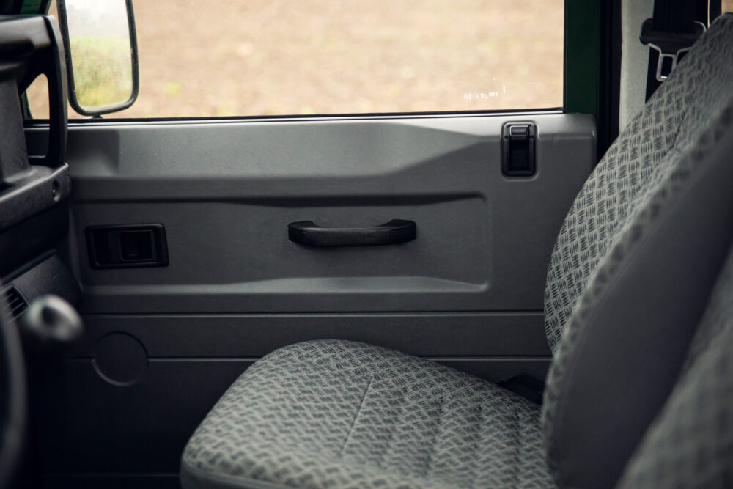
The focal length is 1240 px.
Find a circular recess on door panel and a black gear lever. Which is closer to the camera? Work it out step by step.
Circular recess on door panel: pixel (119, 358), depth ≈ 190.1 cm
Black gear lever: pixel (50, 326), depth ≈ 112.2 cm
Compare the depths: 112.2 < 190.1
Closer: black gear lever
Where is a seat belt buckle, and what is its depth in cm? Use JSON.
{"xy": [668, 45], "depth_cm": 175.4}
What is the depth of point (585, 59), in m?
1.817
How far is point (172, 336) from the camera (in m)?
1.890
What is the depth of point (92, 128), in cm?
188.2
